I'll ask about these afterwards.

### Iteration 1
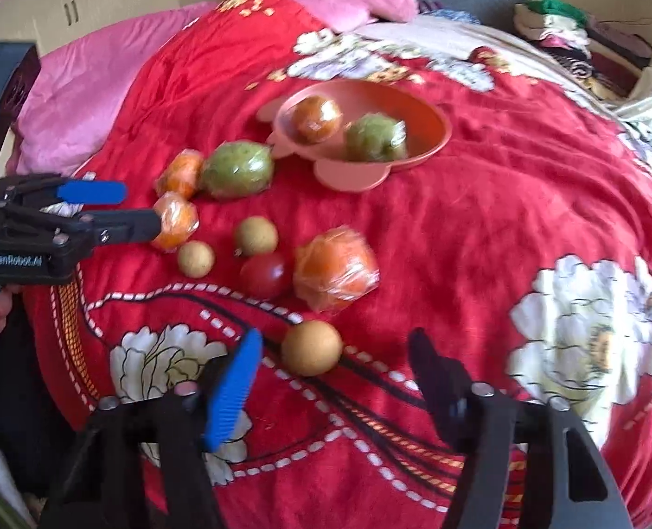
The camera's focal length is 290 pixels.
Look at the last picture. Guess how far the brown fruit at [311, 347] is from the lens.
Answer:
The camera is 12.0 centimeters from the brown fruit at [311, 347].
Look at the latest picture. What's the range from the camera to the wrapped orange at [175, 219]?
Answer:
That's 16.9 centimeters.

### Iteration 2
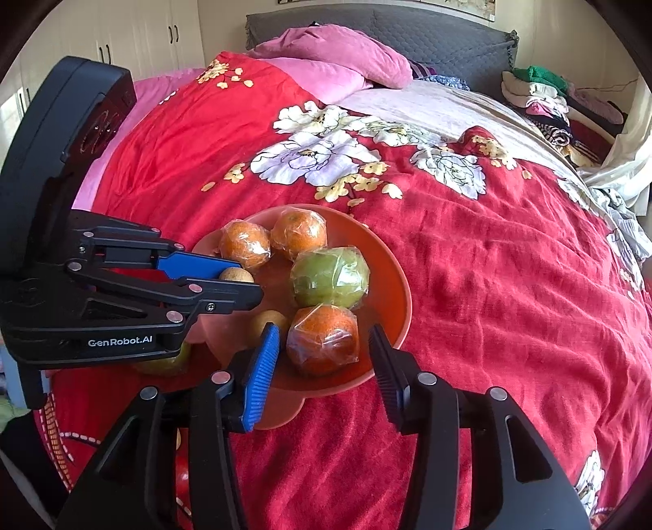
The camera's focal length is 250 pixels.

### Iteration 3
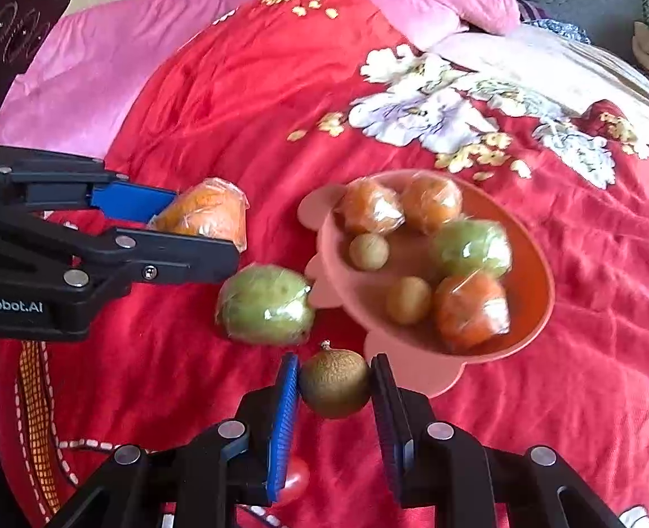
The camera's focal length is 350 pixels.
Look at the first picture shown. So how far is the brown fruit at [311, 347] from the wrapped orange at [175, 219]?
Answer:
Roughly 12.4 centimeters.
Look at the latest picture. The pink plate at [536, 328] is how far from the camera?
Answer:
Roughly 15.1 centimeters from the viewpoint.
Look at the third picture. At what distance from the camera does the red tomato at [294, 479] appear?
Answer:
The red tomato at [294, 479] sits about 12.6 centimeters away.
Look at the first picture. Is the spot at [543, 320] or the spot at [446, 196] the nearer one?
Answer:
The spot at [543, 320].
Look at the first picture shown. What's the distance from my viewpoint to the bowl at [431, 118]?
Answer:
That's 21.1 centimeters.
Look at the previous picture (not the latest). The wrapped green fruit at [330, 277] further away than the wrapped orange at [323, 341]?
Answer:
yes
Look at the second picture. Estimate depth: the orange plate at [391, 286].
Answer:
Looks like 15.5 centimeters.
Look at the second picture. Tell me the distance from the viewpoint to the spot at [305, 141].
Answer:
Depth: 33.3 centimeters.
